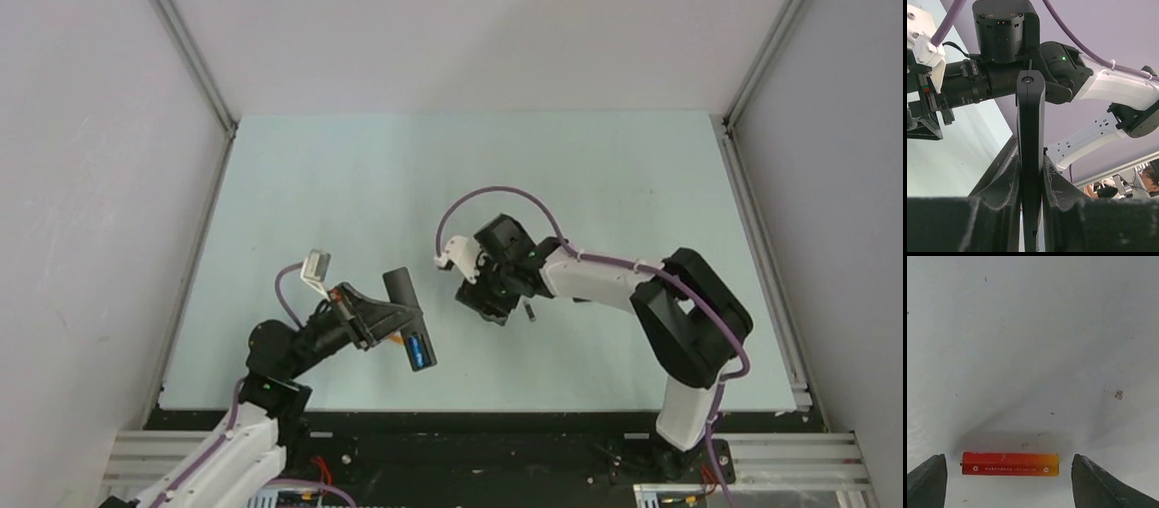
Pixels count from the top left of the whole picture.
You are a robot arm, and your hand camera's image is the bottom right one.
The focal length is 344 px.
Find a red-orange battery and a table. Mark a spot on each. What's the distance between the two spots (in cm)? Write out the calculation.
Red-orange battery: at (1010, 464), depth: about 15.4 cm
Table: at (989, 315), depth: about 13.7 cm
Offset in the image plane: about 6.2 cm
Depth offset = 15.4 - 13.7 = 1.7 cm
Distance = sqrt(offset in the image plane^2 + depth offset^2) = sqrt(6.2^2 + 1.7^2) = 6.4 cm
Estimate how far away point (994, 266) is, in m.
0.130
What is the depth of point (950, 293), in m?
0.133
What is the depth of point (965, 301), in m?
0.134
